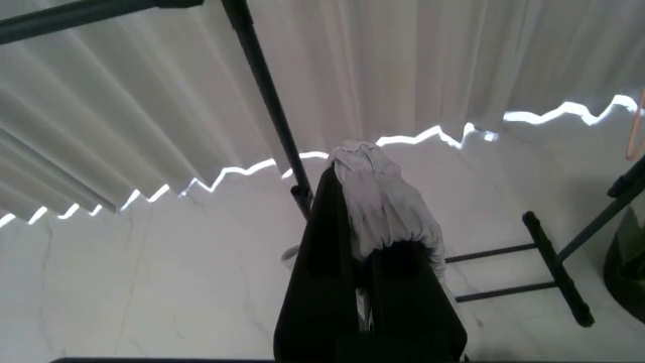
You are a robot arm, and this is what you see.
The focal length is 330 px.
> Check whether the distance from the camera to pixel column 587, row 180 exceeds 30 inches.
yes
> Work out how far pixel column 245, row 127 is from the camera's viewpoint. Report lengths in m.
1.436 meters
